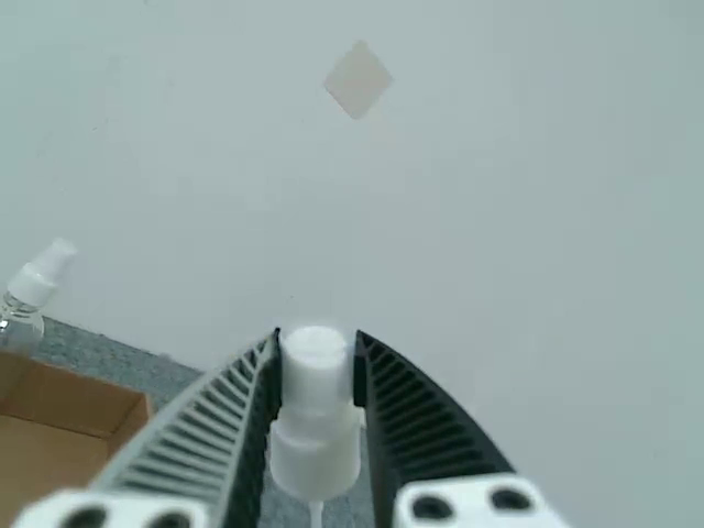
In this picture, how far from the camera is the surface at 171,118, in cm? Estimated at 44 centimeters.
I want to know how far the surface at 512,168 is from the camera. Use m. Close to 0.61 meters.
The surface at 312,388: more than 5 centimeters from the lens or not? Yep.
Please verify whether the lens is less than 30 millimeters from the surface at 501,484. Nope.
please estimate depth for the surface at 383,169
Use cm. Estimated at 55 centimeters.
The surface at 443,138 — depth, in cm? About 56 centimeters.
